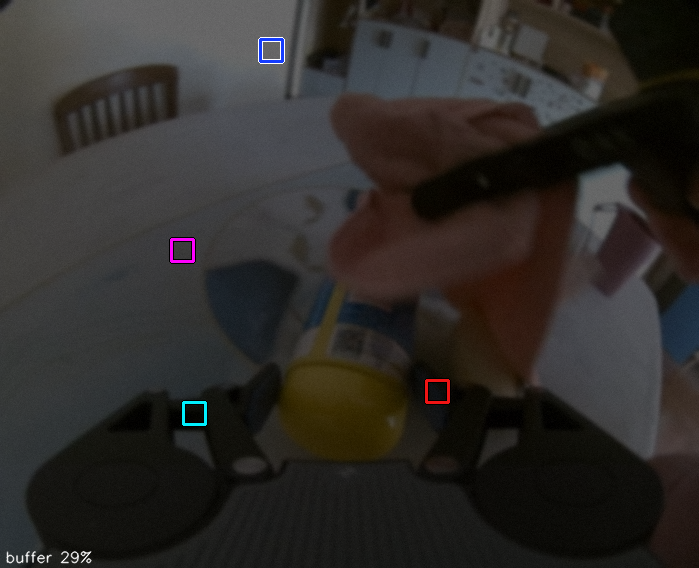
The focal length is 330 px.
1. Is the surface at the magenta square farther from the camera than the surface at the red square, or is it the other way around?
The surface at the magenta square.
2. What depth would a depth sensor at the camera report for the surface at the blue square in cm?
About 106.3 cm.
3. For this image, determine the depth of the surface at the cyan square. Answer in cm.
About 9.0 cm.
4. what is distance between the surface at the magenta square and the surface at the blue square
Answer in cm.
About 127.1 cm.
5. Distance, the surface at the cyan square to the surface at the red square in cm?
About 7.9 cm.
